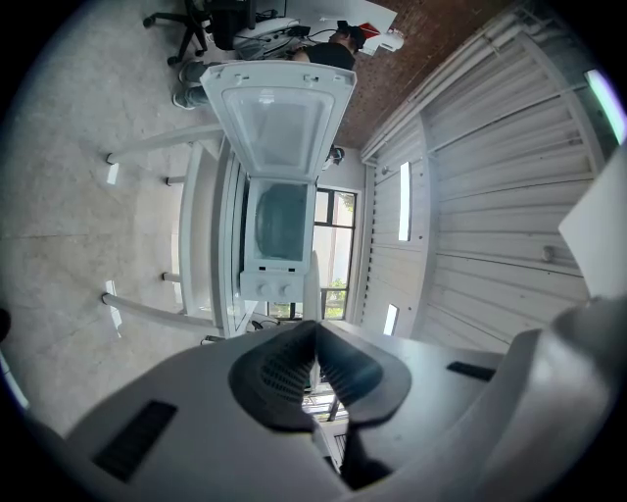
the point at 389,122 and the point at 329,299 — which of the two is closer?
the point at 389,122

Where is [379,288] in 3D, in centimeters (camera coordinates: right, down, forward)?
(131.2, 80.2, 278.9)

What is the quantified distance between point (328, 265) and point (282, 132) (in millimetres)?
3268

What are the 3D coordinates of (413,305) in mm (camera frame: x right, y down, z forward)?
(1316, 748, 1677)

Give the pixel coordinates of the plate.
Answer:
[312, 285]

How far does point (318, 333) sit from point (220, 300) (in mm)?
369

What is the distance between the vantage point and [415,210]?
1961 millimetres

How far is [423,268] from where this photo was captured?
1.589m

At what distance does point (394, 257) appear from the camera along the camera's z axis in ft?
7.982

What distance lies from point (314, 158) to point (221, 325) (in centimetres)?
52.6

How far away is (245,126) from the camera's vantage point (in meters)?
0.221

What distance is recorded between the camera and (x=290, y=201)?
18.97 inches

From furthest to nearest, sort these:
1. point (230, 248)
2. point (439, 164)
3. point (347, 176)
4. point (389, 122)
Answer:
point (347, 176) > point (389, 122) > point (439, 164) > point (230, 248)

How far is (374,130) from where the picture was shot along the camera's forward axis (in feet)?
7.703

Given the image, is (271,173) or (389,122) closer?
(271,173)

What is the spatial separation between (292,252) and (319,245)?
2882 millimetres

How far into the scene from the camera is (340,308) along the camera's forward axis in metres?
3.495

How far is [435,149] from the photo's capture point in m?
1.346
